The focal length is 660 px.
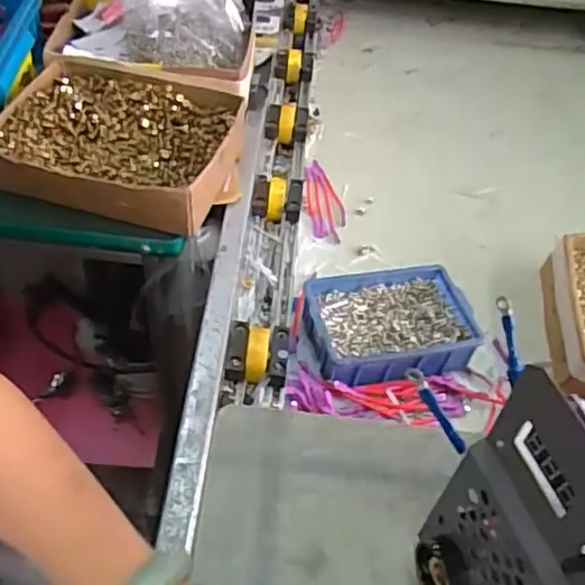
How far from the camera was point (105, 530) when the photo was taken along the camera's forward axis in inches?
13.39

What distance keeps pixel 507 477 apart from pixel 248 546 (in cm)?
17.3

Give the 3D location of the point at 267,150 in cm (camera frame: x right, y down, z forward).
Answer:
(-3.0, -16.9, 78.0)

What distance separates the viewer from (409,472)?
1.550ft

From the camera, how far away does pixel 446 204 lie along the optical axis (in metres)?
0.798

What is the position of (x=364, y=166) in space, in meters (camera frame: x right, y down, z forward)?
(0.092, -0.161, 0.845)

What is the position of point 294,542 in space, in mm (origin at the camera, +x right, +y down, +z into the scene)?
(1, 158, 426)

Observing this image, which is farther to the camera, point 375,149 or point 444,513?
point 375,149

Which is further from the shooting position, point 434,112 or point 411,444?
point 434,112

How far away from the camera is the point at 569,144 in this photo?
878 millimetres

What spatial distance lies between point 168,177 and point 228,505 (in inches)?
11.97

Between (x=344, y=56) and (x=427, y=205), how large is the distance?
349 millimetres

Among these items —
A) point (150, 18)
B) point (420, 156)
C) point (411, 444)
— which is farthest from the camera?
point (420, 156)

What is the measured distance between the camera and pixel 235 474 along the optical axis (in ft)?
1.489

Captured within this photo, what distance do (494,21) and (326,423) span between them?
867 millimetres

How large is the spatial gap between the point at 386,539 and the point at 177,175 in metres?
0.357

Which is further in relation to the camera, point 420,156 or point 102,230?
point 420,156

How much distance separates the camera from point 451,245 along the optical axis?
757 mm

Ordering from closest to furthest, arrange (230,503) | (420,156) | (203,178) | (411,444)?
(230,503) < (411,444) < (203,178) < (420,156)

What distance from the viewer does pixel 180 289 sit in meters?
0.631

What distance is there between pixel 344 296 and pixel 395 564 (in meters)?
0.265

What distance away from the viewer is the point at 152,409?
36.20 inches

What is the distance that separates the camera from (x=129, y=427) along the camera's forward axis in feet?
2.927
